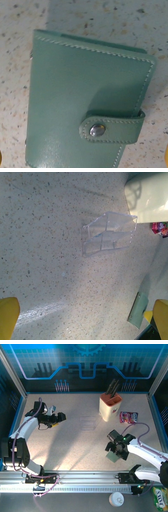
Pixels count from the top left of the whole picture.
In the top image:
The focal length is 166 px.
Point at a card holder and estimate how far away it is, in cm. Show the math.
Location: (84, 117)
Endpoints: (29, 97), (143, 120)
Size in pixels = √((143 − 29)² + (120 − 97)²) = 116 px
Physical size ≈ 7.7 cm
Distance = focal length × physical size / size in pixels = 166 × 7.7 / 116 = 11.0 cm
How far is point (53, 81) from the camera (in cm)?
10.0
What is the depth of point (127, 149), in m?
0.141
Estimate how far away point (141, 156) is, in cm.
14.3
